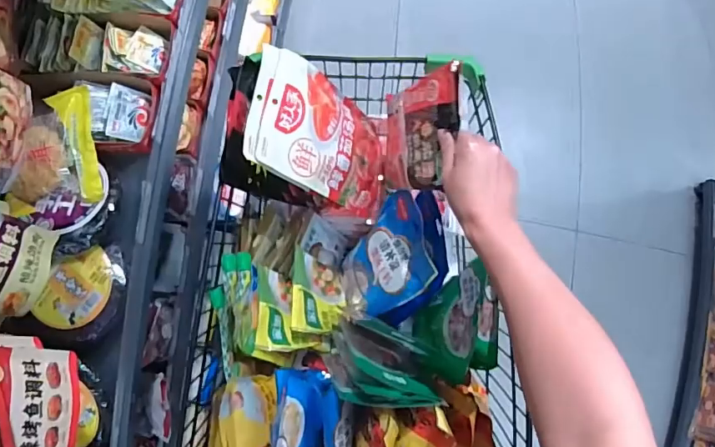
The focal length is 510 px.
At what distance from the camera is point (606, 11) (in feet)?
5.389

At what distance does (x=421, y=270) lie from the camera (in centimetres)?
73.7

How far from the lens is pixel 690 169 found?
1559mm

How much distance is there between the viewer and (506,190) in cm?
52.3

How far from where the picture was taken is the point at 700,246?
1.394 meters

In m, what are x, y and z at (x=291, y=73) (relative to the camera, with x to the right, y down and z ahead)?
(-0.087, -0.211, 0.693)

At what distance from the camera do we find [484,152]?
52.8 centimetres

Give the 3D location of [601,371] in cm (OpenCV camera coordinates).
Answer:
(17.9, 9.9, 32.8)

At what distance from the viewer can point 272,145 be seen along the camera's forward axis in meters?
0.662

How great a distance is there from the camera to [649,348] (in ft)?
4.658

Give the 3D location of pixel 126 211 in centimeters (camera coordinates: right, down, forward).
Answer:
(-37.6, -2.5, 78.1)

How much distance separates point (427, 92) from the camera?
62.0 cm
